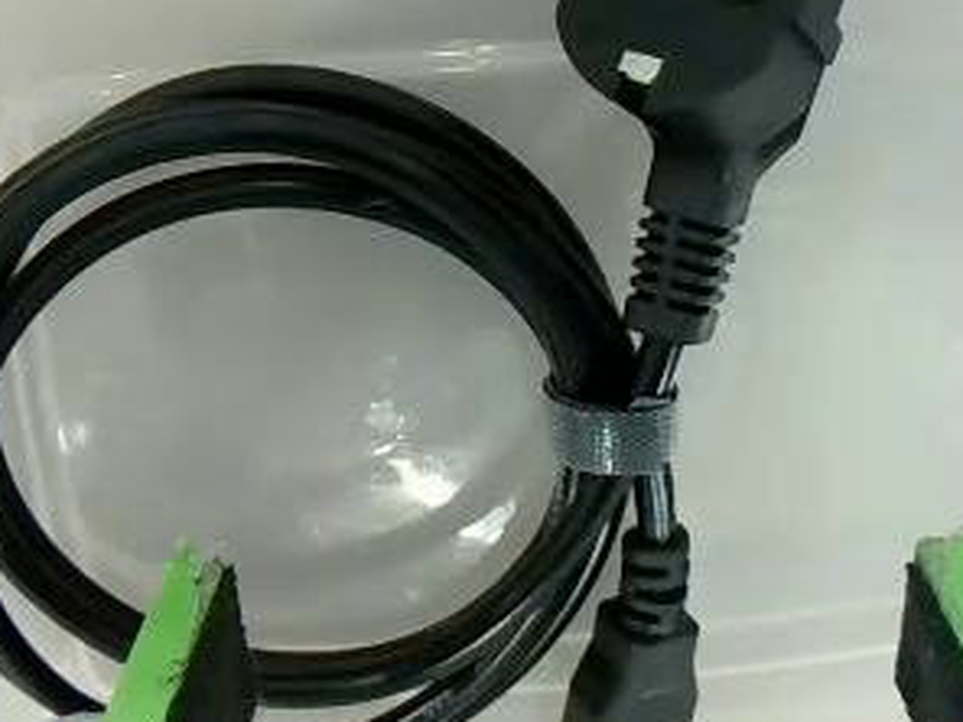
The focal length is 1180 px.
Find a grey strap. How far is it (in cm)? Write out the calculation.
Position in the image: (596, 440)
Opposite edges: (550, 433), (673, 436)
Size in the image = √((673 − 550)² + (436 − 433)²) = 123 px
Real size ≈ 1.9 cm
Depth = focal length × real size / size in the image = 1180 × 1.9 / 123 = 18.2 cm
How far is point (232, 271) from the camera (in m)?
0.187
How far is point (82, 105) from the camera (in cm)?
17.2
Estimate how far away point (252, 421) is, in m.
0.197
